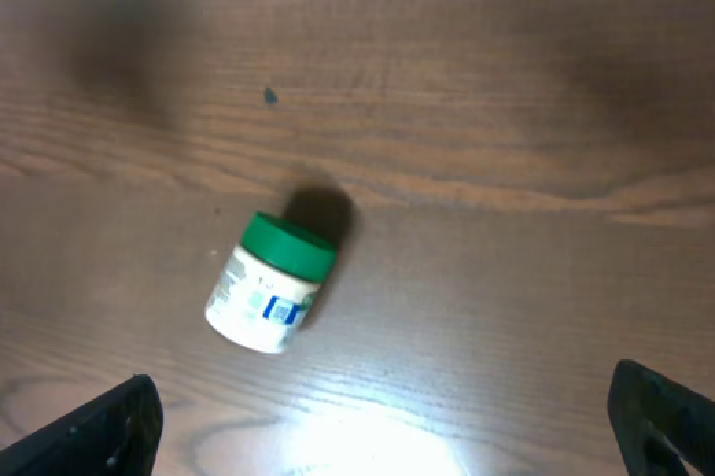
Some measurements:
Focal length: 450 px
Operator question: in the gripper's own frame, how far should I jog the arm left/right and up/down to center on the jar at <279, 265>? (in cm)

6.4 to the left / 6.3 down

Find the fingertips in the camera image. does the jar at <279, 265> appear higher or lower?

higher

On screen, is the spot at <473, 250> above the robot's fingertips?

yes

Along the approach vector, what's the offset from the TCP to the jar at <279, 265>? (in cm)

19.0

